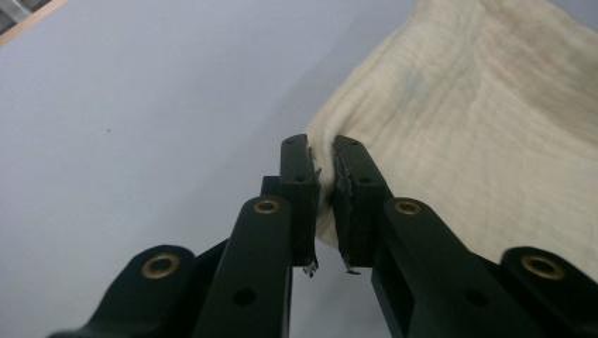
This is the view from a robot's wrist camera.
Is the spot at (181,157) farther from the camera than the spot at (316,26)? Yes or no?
no
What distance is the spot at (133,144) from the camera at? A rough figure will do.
approx. 21 centimetres
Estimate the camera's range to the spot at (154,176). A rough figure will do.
approx. 20 centimetres
